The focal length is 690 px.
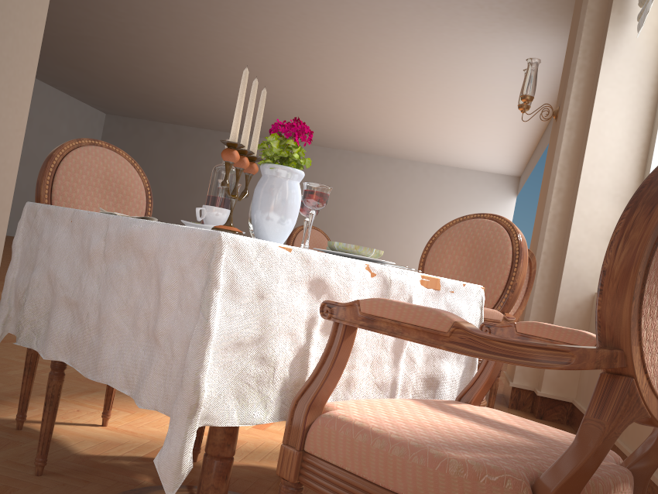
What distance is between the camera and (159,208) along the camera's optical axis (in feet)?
66.5

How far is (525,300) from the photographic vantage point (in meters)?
3.40

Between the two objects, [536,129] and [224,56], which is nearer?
[224,56]

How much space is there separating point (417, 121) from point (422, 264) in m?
12.4

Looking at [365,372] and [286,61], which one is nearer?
[365,372]

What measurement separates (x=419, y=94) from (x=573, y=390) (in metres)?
9.04

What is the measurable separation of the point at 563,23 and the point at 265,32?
4478 millimetres

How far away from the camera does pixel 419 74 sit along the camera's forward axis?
11.2 m

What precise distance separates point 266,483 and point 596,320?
138cm

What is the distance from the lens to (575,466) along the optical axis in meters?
0.87

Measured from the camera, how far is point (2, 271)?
7.24 meters

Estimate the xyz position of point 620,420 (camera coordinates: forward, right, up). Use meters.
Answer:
(0.86, 0.37, -0.22)

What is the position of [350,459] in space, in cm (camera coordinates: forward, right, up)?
(101, 3, -32)

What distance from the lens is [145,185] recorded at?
2.35m

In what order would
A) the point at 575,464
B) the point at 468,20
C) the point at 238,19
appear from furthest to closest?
the point at 238,19
the point at 468,20
the point at 575,464

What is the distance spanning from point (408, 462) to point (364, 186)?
1835 centimetres

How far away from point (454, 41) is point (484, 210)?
378 inches

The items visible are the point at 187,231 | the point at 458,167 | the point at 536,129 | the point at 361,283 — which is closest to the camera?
the point at 187,231

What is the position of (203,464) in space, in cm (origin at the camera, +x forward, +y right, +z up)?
(157, -29, -50)

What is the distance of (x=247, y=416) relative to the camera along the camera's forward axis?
1122mm

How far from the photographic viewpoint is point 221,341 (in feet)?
3.53

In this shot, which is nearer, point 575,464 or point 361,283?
point 575,464

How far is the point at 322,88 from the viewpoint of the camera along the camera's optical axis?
43.2 feet
